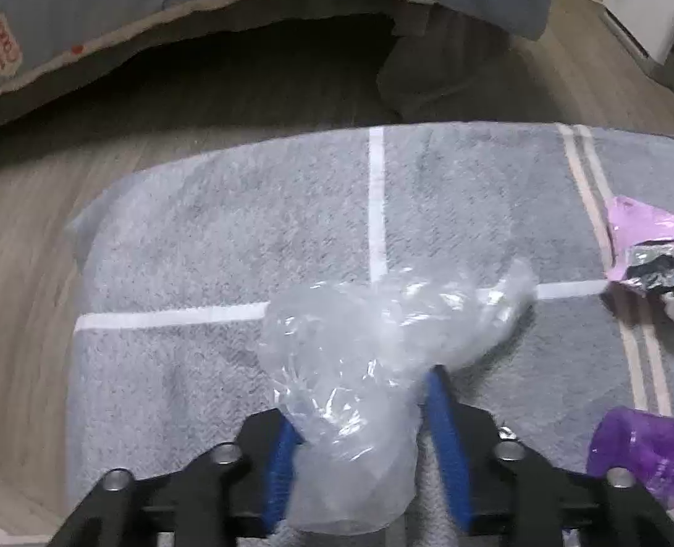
For point (x=123, y=212) versus point (x=482, y=384), closer to the camera is point (x=482, y=384).
For point (x=595, y=34) versus point (x=152, y=278), closer to the camera is point (x=152, y=278).
For point (x=70, y=301) versus point (x=384, y=497), closer to the camera is point (x=384, y=497).
In camera coordinates, point (x=388, y=43) has a depth of 25.4 inches.
